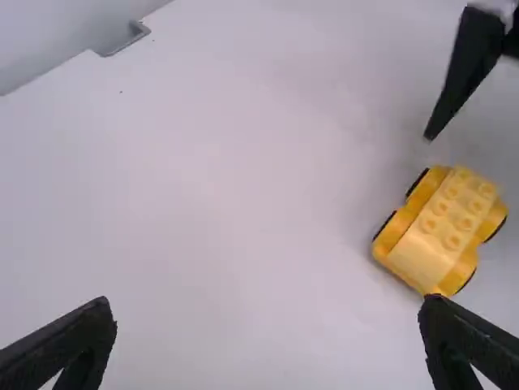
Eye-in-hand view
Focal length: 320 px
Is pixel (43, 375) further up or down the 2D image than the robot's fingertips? down
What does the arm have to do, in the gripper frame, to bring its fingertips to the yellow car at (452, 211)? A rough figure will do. 5 in to the right, 1 in down, 4 in forward
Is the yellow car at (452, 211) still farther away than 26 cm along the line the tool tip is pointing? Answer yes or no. no
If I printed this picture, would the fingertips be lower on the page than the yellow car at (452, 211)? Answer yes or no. yes
